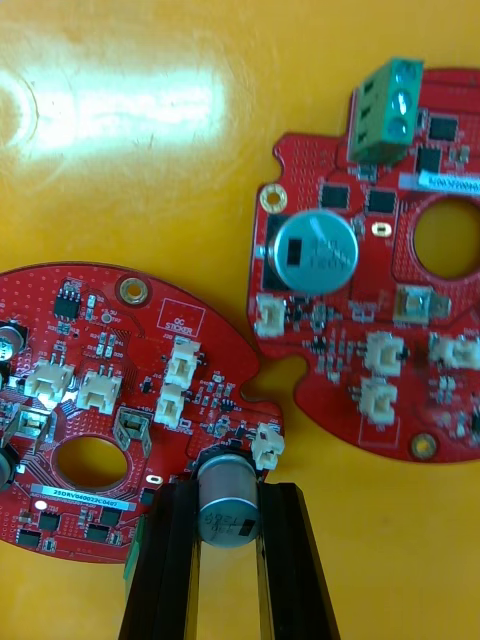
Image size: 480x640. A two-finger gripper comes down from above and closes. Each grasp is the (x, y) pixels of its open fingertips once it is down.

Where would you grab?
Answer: [[301, 121], [447, 123]]

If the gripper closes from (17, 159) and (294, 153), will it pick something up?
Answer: No

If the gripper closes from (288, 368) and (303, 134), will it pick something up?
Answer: Yes

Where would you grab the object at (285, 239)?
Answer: [[216, 256], [388, 254]]

